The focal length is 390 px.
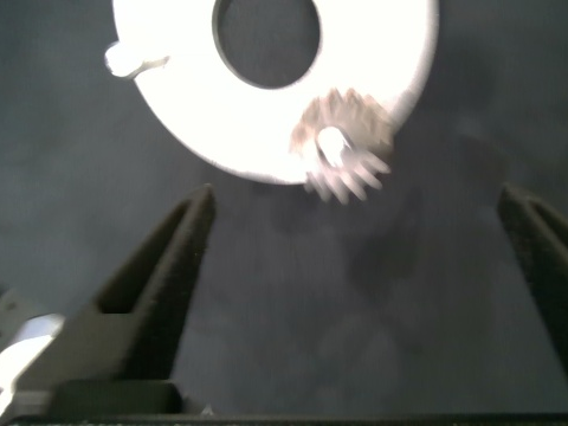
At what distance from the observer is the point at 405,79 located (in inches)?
6.34

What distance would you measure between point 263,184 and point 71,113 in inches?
4.34

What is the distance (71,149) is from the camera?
0.23 meters

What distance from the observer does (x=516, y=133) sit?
16.6 cm

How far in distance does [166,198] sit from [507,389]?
24.7cm

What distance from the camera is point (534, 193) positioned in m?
0.18

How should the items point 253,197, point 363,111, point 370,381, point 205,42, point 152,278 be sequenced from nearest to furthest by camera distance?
point 152,278, point 363,111, point 205,42, point 253,197, point 370,381

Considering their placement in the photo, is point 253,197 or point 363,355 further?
point 363,355

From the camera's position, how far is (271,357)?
27.2cm

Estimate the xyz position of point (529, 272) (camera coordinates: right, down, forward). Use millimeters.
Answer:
(68, 16, 99)

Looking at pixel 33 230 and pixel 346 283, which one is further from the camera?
pixel 33 230

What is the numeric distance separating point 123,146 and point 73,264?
10.4 centimetres

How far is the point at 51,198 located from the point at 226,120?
0.13 metres

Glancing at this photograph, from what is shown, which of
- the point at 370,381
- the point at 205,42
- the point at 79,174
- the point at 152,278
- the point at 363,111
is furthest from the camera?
the point at 370,381

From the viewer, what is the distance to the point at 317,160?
15.7 cm

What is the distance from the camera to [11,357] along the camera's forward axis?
389 millimetres

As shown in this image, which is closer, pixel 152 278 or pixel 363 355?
pixel 152 278

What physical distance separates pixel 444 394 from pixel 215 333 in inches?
6.40

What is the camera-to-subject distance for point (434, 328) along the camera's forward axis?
0.23m

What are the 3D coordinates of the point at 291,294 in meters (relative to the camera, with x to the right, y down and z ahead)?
(0.006, 0.051, 0.241)

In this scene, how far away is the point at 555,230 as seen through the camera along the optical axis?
9.2 centimetres

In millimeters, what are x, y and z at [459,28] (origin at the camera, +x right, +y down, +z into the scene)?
(73, -77, 153)
